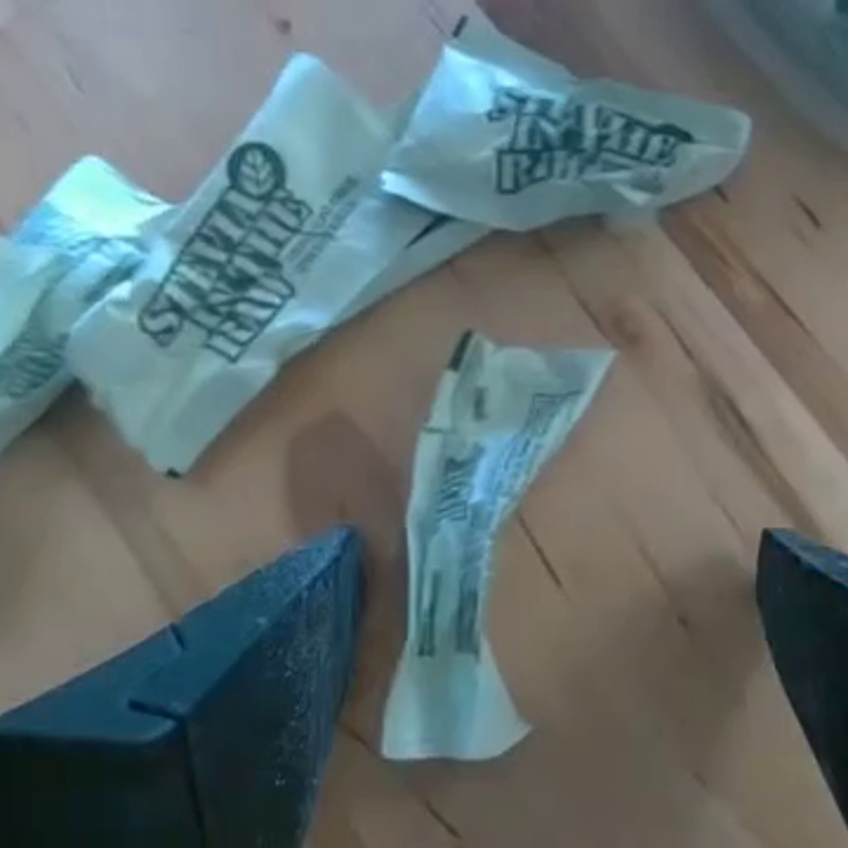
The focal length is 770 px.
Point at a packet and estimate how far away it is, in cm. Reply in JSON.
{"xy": [517, 392], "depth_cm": 11.5}
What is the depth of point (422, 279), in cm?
12.2
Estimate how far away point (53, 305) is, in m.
0.106
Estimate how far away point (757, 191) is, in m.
0.124
